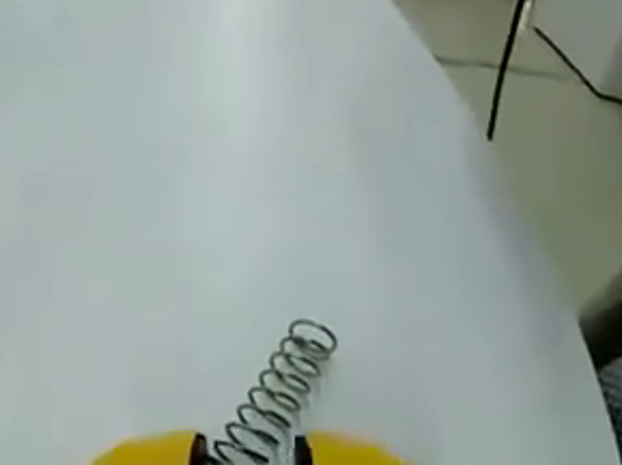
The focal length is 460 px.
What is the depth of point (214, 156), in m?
0.203
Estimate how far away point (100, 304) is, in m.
0.152
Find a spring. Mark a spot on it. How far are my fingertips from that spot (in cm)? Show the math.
Where the fingertips would meet: pixel (270, 442), depth: about 11.6 cm
Spring: pixel (261, 423), depth: about 12.7 cm
Forward = object depth - fingertip depth = 12.7 - 11.6 = 1.1 cm
Right of the fingertips: about -0.2 cm
Down from the fingertips: about -0.1 cm
Distance = sqrt(forward^2 + right^2 + down^2) = sqrt(1.1^2 + (-0.2)^2 + (-0.1)^2) = 1.1 cm
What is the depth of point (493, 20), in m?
2.360
